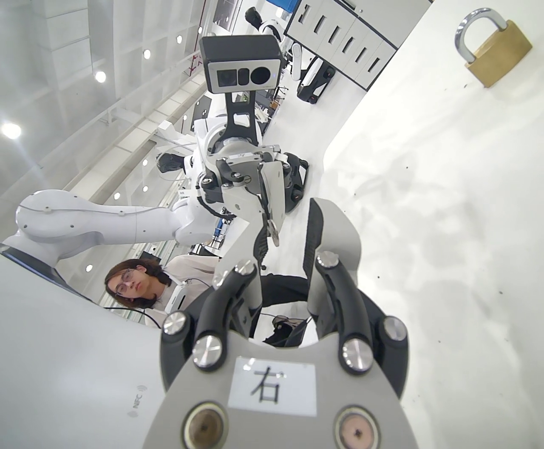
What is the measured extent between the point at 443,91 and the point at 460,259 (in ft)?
0.628

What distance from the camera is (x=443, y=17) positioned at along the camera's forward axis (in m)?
0.247

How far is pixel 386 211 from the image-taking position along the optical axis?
24.0 cm

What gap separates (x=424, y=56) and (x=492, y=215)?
0.257 meters

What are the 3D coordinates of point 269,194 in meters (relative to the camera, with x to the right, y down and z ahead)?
(-0.003, -0.016, 0.176)

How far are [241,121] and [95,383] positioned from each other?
1.343 ft

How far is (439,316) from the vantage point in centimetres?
14.8

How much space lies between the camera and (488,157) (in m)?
0.153

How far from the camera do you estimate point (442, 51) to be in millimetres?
235

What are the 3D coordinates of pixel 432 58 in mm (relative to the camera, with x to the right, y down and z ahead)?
(207, -201, 250)

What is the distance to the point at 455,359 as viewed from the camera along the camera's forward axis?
0.126 m

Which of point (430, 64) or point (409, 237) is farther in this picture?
point (430, 64)

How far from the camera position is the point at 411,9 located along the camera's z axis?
4.201 feet

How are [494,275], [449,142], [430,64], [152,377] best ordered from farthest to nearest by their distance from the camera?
1. [152,377]
2. [430,64]
3. [449,142]
4. [494,275]

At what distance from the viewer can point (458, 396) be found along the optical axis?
0.115 meters

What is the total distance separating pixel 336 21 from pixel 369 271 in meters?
1.820

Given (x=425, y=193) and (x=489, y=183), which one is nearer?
(x=489, y=183)

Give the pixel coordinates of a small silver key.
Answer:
[275,234]
